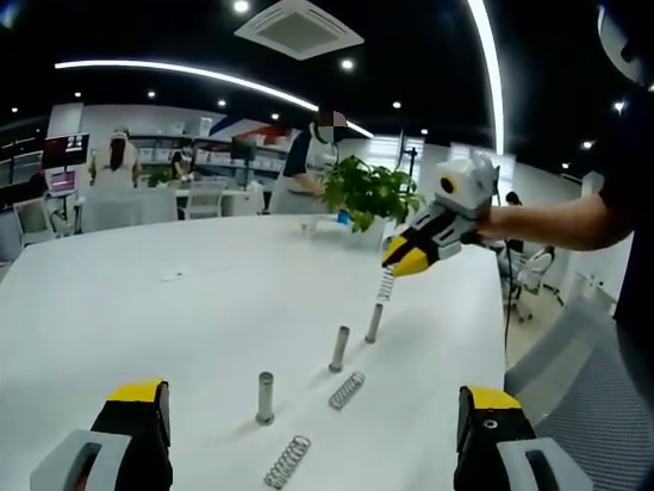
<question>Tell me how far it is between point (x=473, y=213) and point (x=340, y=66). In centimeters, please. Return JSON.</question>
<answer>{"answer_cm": 398.3}</answer>
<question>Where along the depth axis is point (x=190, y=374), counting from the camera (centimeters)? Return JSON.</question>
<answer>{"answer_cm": 21.5}</answer>
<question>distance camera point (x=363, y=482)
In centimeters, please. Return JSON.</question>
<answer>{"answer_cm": 12.9}</answer>
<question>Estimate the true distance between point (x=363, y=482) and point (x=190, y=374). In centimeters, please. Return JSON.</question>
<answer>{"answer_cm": 20.3}</answer>
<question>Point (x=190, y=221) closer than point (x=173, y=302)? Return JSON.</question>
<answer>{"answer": false}</answer>
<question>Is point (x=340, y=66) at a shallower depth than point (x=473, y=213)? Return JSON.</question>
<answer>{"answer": false}</answer>
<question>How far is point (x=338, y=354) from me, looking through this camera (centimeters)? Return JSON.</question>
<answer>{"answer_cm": 26.3}</answer>
